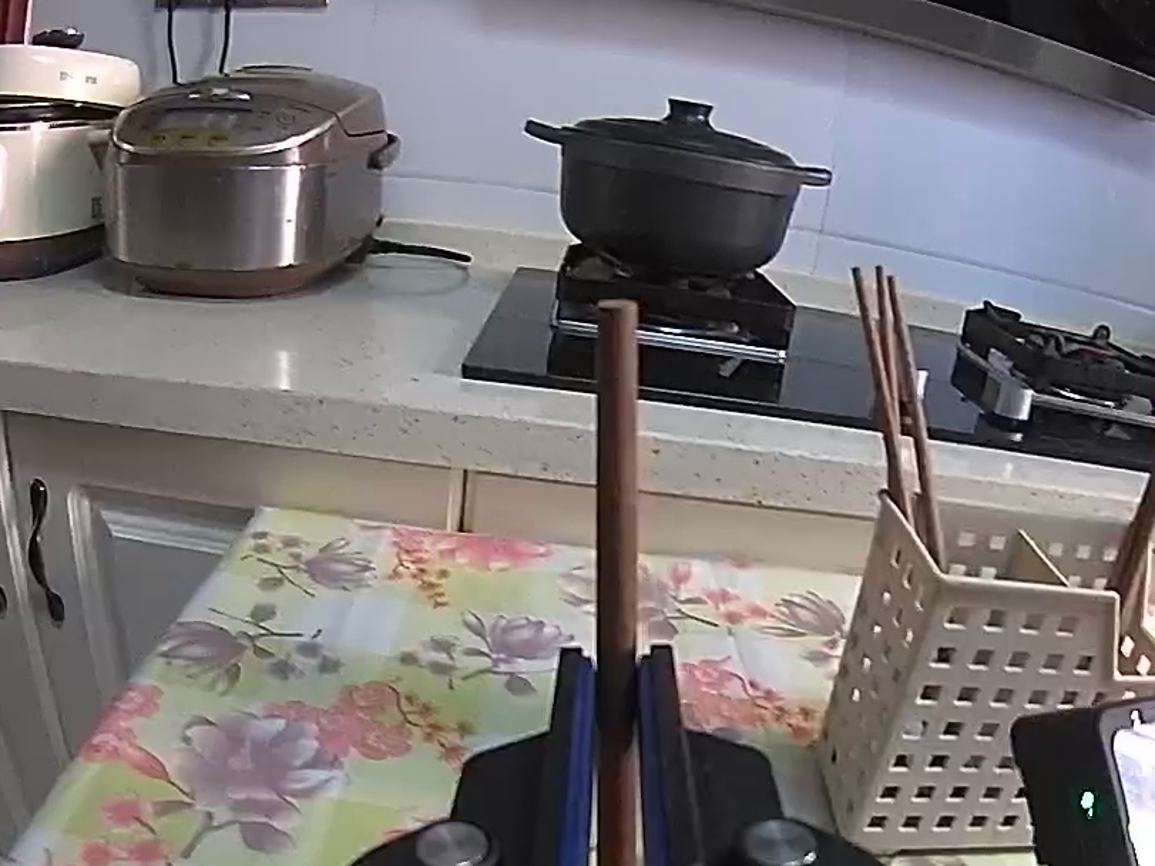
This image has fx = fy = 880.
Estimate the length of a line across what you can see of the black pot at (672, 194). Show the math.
Real size: about 23.2 cm
Edge pixels: (559, 127), (780, 248)
Apparent size = sqrt((780 - 559)^2 + (248 - 127)^2) = 252 px
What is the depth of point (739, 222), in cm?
75.7
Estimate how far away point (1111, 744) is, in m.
0.180
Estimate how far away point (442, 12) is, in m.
0.995
